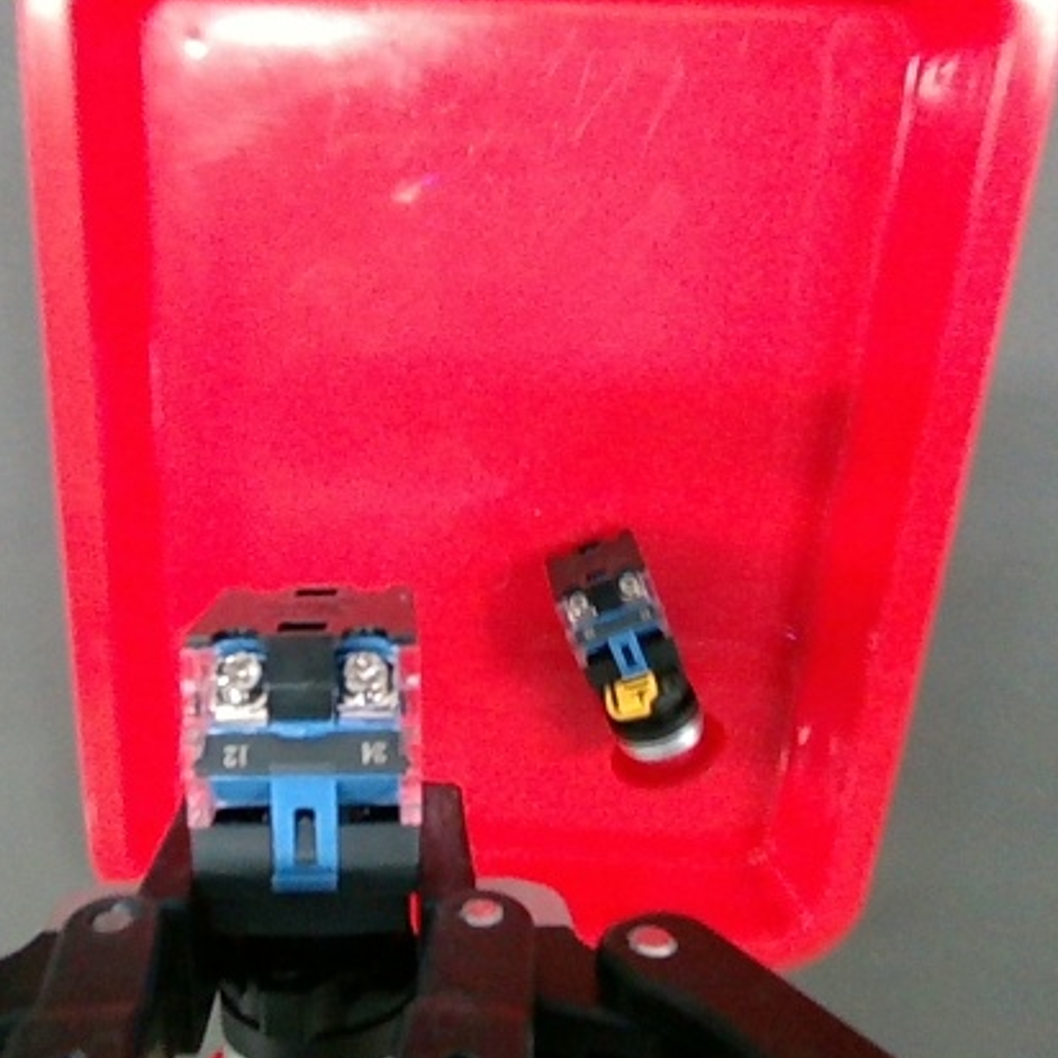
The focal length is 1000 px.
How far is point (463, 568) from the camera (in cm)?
33.0
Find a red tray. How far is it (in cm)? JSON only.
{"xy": [496, 222], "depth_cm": 29.4}
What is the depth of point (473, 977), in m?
0.104
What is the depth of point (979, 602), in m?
0.325
